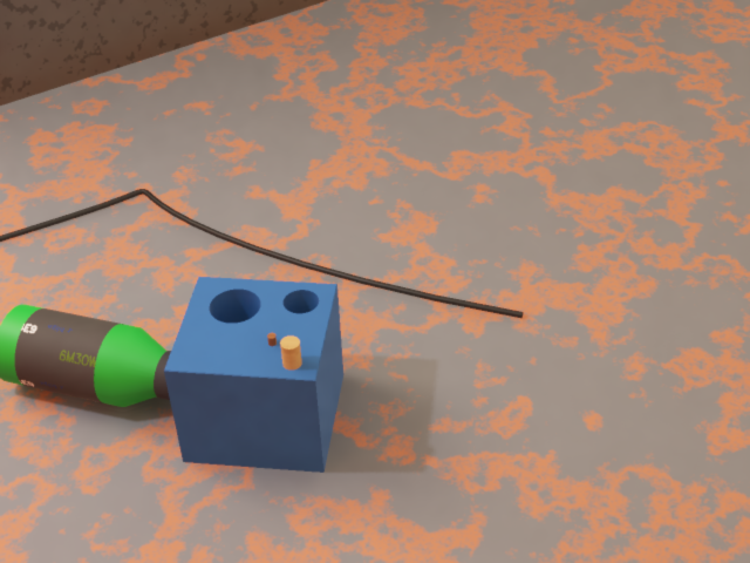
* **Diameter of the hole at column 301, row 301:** 2.2 cm
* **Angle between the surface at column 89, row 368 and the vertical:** 34°
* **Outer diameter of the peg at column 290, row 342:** 1.1 cm
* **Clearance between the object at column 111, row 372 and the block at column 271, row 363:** 0.5 cm
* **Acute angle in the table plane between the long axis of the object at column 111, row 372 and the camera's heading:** 71°
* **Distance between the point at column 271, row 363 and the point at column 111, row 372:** 11.4 cm
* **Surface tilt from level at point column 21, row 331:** 23°
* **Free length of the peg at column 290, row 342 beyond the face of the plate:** 1.6 cm
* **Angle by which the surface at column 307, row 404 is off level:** 90°
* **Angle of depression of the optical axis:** 40°
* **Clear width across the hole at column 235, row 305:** 3.1 cm
